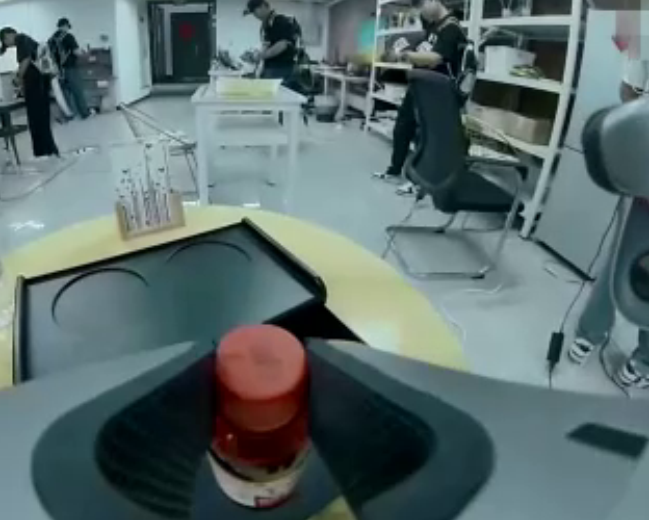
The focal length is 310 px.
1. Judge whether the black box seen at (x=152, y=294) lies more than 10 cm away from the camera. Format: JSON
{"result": true}
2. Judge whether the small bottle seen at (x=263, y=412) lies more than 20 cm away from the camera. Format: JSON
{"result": false}
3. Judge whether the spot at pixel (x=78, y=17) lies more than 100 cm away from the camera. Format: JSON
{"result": true}
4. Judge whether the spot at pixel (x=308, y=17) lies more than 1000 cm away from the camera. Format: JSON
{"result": false}
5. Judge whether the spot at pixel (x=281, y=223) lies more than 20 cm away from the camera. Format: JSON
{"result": true}
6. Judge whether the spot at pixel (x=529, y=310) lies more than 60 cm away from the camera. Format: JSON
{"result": true}
